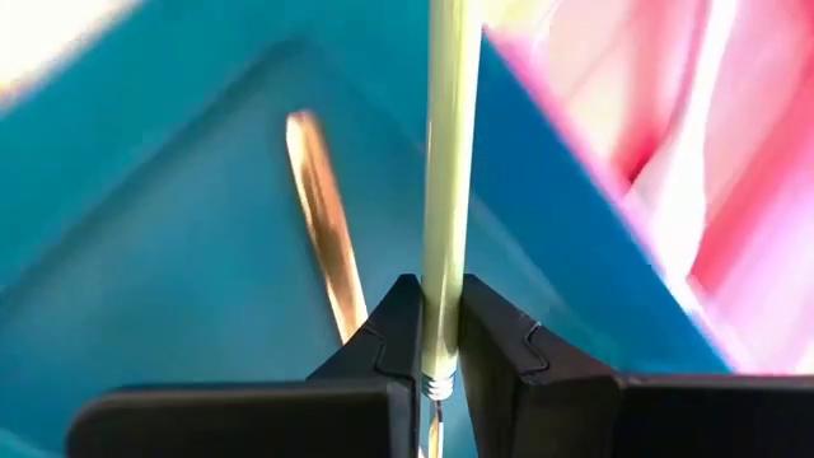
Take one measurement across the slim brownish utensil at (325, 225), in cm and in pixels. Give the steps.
True size ≈ 1.4 cm
Edge pixels: (308, 230), (345, 221)
Apparent size = sqrt((345 - 308)^2 + (230 - 221)^2) = 38 px
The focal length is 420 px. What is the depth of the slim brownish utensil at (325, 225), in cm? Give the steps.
Distance from the camera = focal length * true size / apparent size = 420 * 1.4 / 38 = 15.5 cm
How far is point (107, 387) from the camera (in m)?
0.137
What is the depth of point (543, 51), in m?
0.195
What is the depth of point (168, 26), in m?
0.105
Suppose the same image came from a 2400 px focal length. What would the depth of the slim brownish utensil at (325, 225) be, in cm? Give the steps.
Distance from the camera = focal length * true size / apparent size = 2400 * 1.4 / 38 = 88.4 cm
